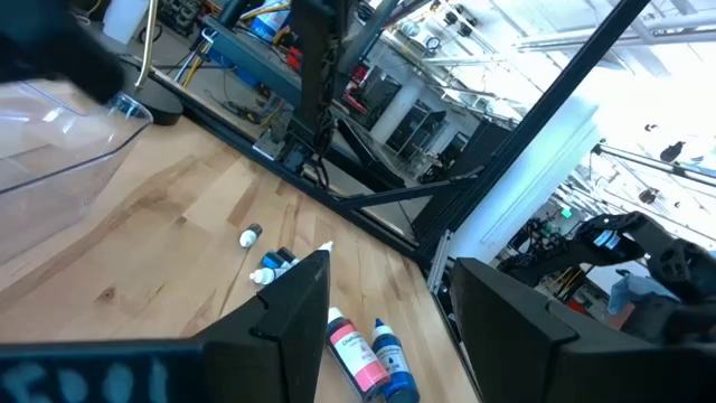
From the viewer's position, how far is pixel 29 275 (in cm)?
22.6

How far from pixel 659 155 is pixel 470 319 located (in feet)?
15.68

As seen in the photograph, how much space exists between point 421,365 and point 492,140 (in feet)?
1.84

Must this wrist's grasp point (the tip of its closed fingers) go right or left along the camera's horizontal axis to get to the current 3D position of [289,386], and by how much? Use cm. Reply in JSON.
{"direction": "left", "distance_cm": 2.3}

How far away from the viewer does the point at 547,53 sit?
395.3cm

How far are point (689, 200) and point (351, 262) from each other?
15.098 ft

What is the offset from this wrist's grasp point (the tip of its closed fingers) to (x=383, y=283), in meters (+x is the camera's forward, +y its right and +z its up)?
(0.409, 0.022, -0.090)

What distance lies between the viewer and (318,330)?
0.283ft

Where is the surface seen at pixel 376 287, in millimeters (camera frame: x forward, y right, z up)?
(495, 21, -109)

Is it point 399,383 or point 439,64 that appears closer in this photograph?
point 399,383

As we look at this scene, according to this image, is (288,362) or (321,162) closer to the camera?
(288,362)

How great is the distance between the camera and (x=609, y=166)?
4.00 m

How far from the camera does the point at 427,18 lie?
432.0cm

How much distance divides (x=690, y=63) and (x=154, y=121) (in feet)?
13.53

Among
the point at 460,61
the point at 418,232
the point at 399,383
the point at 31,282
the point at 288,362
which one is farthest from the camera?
the point at 460,61

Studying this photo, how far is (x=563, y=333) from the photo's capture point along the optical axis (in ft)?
0.20

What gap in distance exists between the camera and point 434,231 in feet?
2.29

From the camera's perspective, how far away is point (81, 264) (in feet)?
0.83

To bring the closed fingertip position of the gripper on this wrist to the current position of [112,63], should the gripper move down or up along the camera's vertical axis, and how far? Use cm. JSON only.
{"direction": "up", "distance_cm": 9.6}

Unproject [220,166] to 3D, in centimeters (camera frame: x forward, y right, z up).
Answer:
(50.1, -19.4, 5.7)

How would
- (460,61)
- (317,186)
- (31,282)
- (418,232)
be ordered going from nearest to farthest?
1. (31,282)
2. (317,186)
3. (418,232)
4. (460,61)

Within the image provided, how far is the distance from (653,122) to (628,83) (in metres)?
0.49

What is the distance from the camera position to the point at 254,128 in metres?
0.64

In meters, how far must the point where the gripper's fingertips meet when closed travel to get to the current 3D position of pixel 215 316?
0.23

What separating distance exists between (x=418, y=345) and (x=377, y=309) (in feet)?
0.22

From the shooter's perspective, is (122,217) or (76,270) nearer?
(76,270)

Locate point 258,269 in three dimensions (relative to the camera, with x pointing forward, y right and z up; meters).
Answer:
(0.373, -0.105, -0.064)
